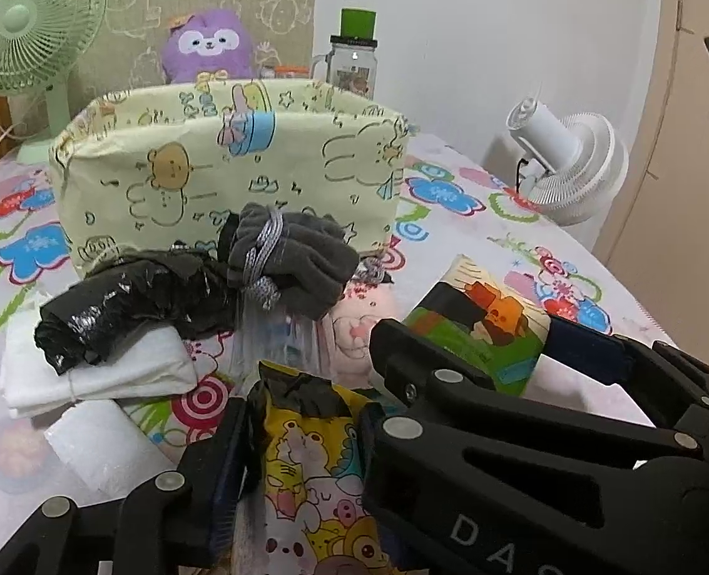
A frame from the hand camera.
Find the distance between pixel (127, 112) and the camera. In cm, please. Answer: around 25.0cm
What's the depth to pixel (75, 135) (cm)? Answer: around 16.8cm
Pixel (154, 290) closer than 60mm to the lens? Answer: no
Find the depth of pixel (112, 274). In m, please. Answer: around 0.134m
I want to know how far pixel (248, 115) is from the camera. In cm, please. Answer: around 17.0cm
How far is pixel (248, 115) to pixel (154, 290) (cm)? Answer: around 9.5cm
